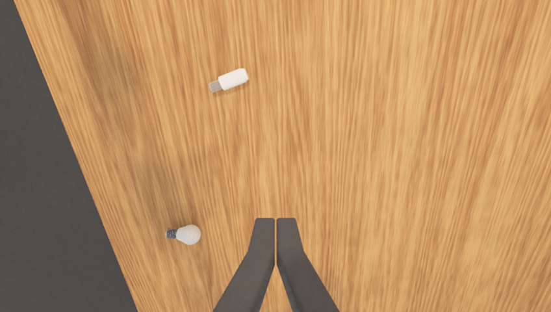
- What is the depth value of the spot at (511, 60)? In centimeters, please. Format: JSON
- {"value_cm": 34.6}
- Quick one: depth of the plug located at (229, 80)? In centimeters, please. Format: JSON
- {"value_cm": 35.1}
- Okay, the bulb located at (184, 234) versus the spot at (267, 80): which one's closer to the camera? Format: JSON
- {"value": "spot at (267, 80)"}
- What's the z-distance of the spot at (444, 159) from the camera? In centimeters, please. Format: JSON
- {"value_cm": 40.5}
